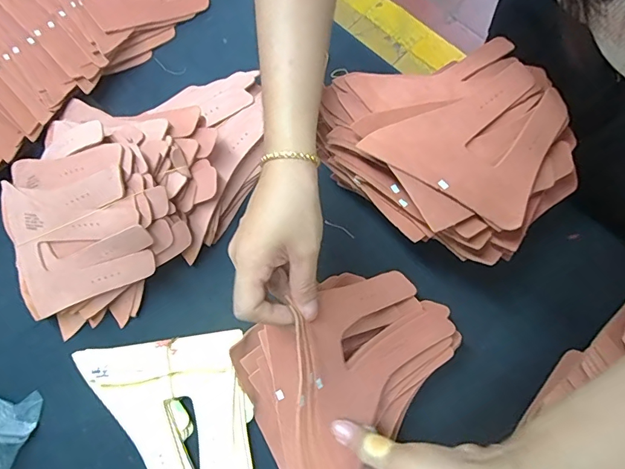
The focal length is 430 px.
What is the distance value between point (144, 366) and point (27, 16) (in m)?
0.435

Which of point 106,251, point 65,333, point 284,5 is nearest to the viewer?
point 284,5

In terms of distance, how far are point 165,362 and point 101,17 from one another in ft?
1.364

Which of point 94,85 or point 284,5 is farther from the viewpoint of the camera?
point 94,85

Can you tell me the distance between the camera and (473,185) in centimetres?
36.0

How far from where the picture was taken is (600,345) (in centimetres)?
41.5

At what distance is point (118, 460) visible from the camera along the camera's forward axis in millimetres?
430

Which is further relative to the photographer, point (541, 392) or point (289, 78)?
point (541, 392)

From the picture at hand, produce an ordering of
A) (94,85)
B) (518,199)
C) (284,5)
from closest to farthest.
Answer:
(284,5)
(518,199)
(94,85)

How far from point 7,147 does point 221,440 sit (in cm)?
39.7

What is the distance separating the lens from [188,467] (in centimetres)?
41.3

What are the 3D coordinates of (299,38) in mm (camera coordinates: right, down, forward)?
(-10, -142, 317)

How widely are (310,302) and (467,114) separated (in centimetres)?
21.5

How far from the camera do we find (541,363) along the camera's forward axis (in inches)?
18.03

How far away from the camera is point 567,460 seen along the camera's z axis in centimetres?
27.2

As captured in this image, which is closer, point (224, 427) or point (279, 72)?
point (279, 72)

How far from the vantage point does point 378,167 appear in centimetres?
38.7

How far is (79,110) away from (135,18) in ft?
0.469

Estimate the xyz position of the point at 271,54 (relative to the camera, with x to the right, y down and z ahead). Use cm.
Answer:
(-3.1, -13.4, 32.2)

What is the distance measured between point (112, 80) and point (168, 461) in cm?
43.9

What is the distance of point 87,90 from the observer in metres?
0.504

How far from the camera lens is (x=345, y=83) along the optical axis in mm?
384

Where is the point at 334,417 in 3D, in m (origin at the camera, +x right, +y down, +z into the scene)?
(0.017, 0.141, 0.337)
